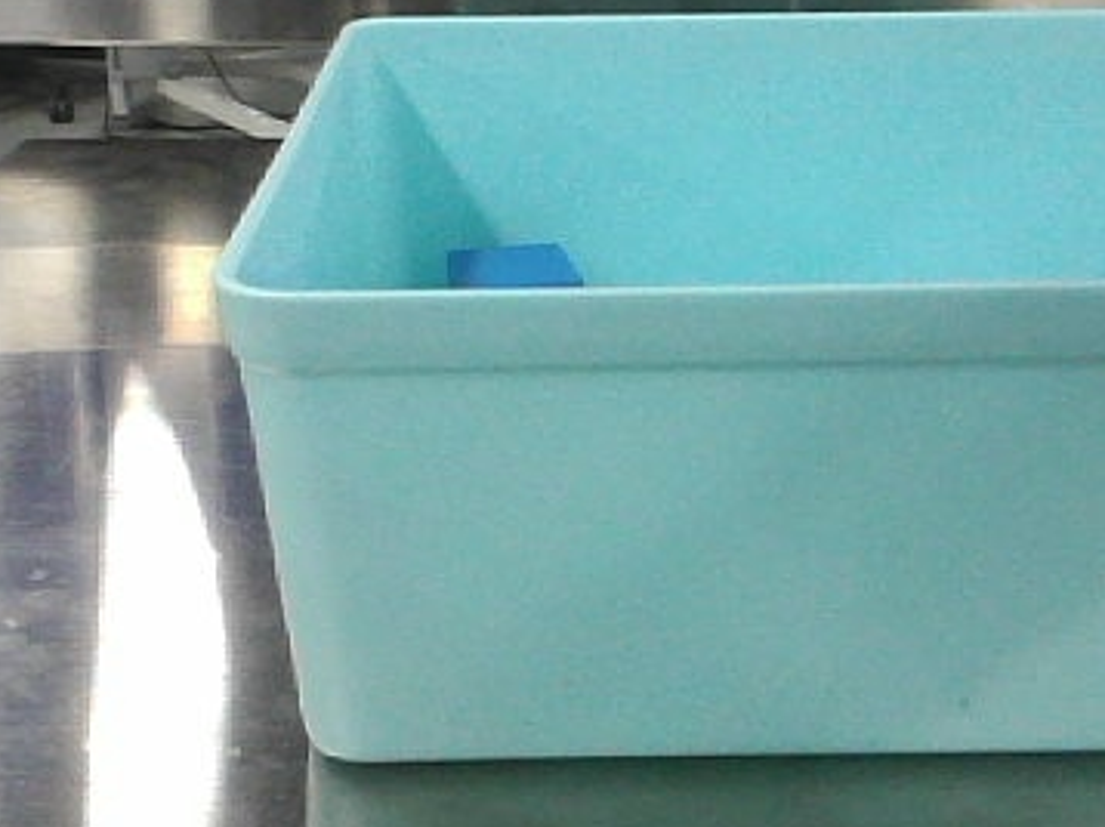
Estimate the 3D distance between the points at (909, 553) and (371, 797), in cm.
11.3
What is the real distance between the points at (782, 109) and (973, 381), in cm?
23.1
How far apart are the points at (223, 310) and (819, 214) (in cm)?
27.4
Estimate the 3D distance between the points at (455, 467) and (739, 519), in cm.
5.1
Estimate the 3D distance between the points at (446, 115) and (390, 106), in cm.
1.7
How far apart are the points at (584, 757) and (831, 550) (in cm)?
6.4
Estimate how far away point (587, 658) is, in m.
0.281
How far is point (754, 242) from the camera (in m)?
0.485
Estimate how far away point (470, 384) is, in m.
0.256
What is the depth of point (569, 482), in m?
0.265
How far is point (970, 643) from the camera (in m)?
0.281
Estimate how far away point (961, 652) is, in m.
0.282
